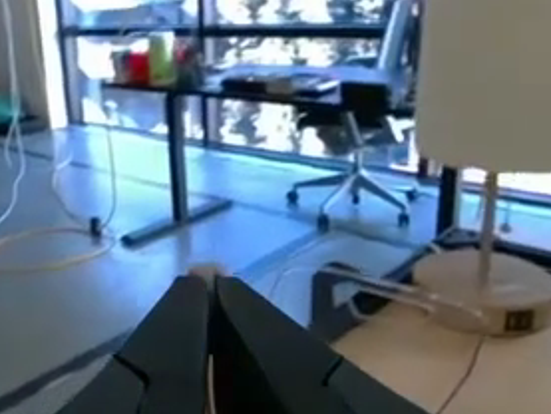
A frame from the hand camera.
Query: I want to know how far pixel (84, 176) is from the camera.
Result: 3.99 m.
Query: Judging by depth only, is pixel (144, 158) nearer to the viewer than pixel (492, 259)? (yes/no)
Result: No.
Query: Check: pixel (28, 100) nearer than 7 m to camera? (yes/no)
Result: Yes.
